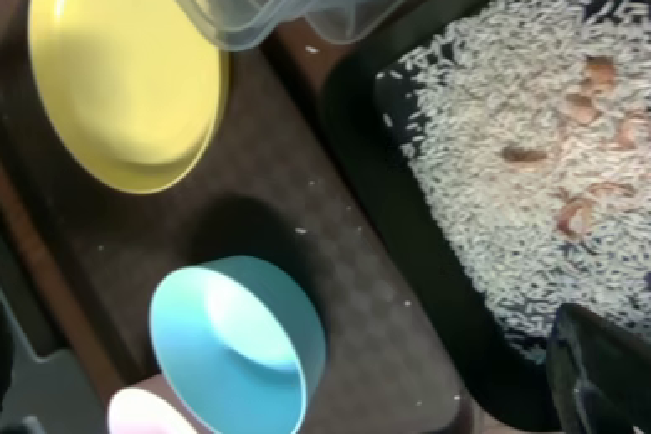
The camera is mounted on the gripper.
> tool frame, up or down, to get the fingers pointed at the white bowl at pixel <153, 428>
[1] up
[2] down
[2]
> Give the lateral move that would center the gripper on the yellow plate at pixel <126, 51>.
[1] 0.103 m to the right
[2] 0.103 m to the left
[2]
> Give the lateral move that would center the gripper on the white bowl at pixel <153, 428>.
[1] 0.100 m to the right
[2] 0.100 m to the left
[2]
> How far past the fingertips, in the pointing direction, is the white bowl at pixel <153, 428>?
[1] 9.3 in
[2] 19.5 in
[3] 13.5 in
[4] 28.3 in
[1]
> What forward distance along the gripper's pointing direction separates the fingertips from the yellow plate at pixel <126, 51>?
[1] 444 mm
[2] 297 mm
[2]
